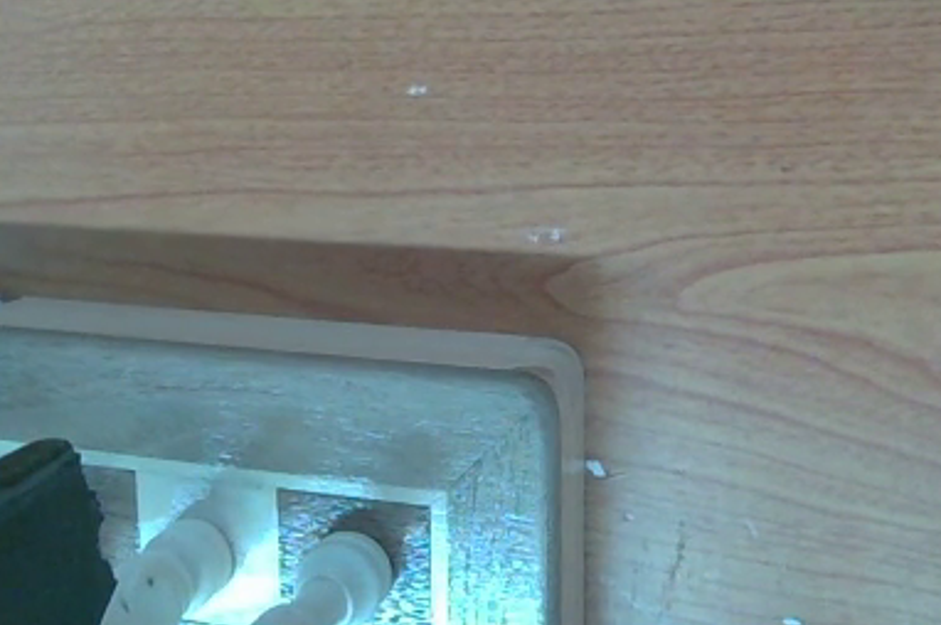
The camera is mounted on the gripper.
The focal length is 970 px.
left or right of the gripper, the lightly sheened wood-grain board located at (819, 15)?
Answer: Right.
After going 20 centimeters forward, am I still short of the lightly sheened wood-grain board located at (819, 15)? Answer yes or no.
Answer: No.
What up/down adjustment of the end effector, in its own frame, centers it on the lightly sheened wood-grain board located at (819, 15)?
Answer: Up 2.2 centimeters.
